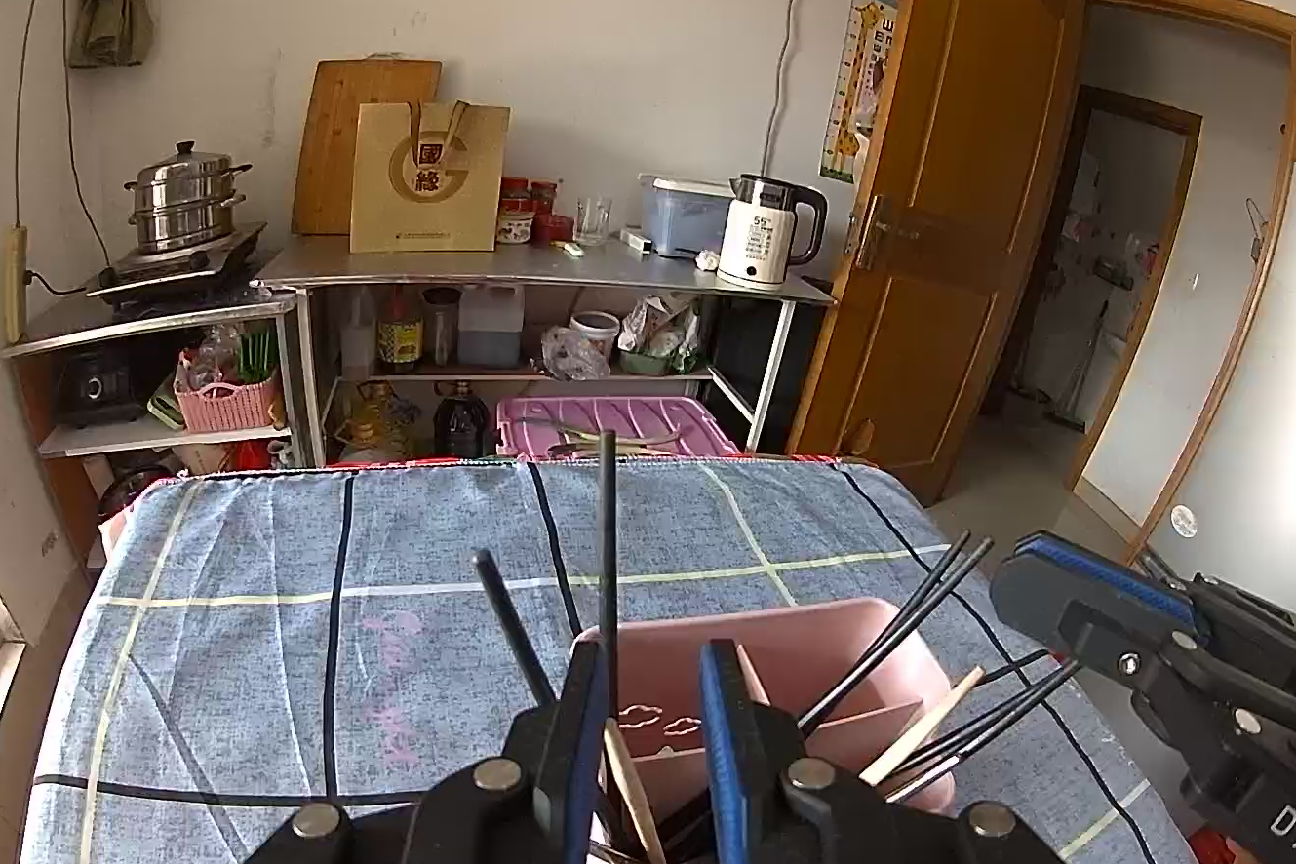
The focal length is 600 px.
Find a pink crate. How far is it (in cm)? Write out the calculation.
Position in the image: (530, 425)
Opposite edges: (498, 428), (718, 425)
Size in the image = √((718 - 498)² + (428 - 425)²) = 220 px
Physical size ≈ 53.3 cm
Distance from the camera = focal length × physical size / size in the image = 600 × 53.3 / 220 = 145.4 cm
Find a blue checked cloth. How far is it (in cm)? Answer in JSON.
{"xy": [200, 671], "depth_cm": 29.1}
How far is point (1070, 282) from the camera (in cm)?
275.3
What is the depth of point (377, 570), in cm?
39.3
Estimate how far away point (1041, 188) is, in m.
1.319
